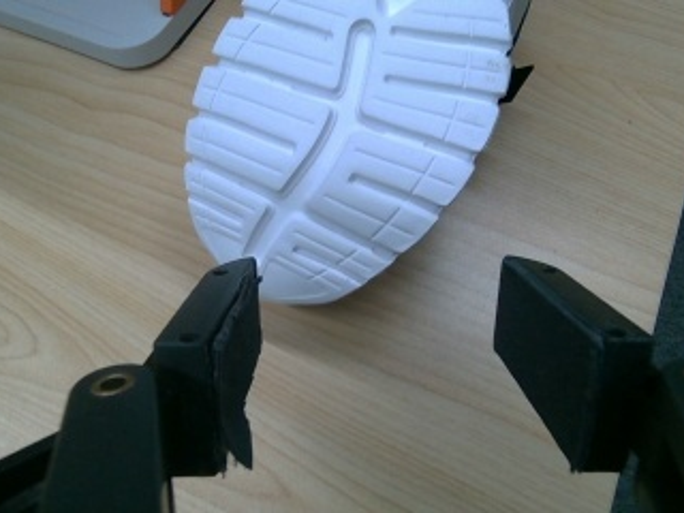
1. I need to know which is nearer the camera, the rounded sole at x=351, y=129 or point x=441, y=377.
the rounded sole at x=351, y=129
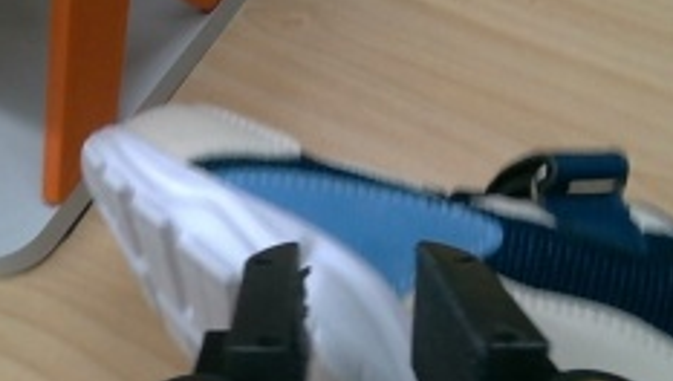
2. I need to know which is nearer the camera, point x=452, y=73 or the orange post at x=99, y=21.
the orange post at x=99, y=21
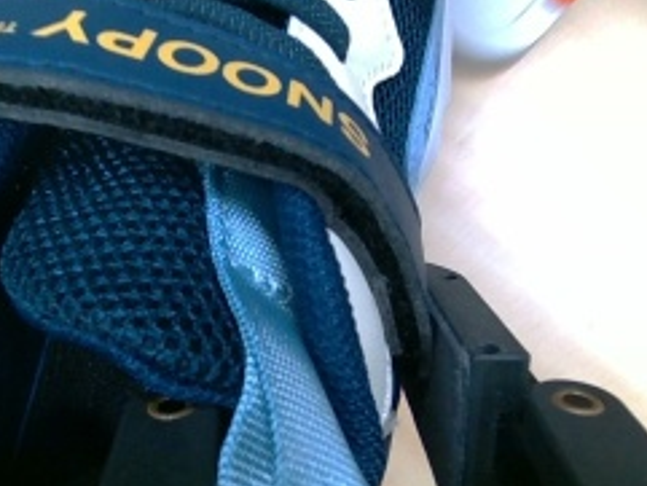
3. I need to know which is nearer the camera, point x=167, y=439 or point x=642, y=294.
point x=167, y=439
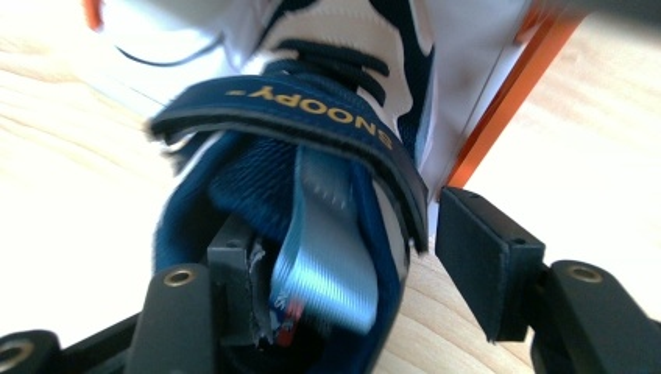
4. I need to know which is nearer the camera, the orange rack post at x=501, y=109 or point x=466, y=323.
the orange rack post at x=501, y=109
